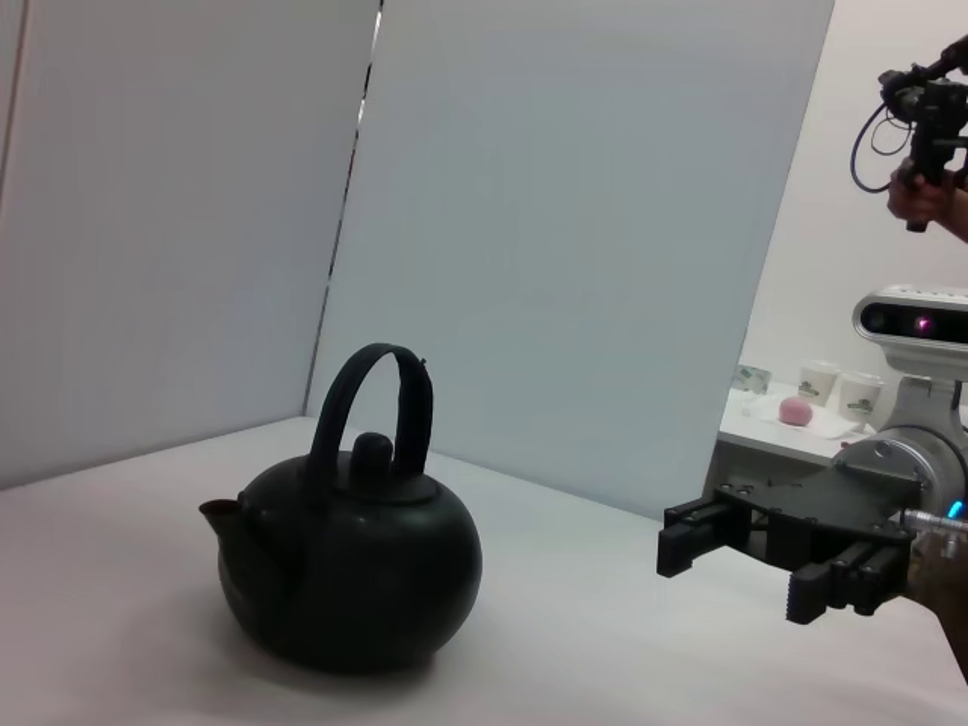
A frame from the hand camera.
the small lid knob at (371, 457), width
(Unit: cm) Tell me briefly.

It's about 2.0 centimeters across.

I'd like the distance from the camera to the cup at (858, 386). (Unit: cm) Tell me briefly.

About 222.8 centimeters from the camera.

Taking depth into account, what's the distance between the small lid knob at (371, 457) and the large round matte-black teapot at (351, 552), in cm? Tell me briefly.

That's roughly 5.5 centimeters.

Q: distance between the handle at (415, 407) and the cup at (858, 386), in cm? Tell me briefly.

Around 198.1 centimeters.

